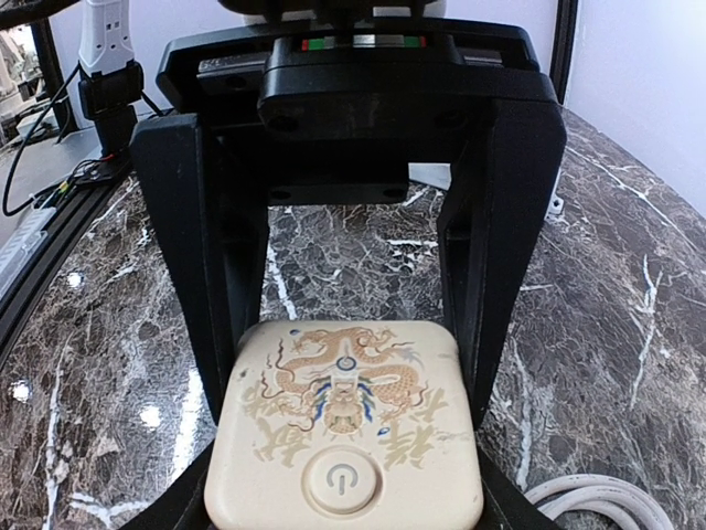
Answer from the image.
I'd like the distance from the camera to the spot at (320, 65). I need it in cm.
7.7 centimeters
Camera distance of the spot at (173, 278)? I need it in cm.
8.3 centimeters
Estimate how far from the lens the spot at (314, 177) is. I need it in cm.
12.3 centimeters
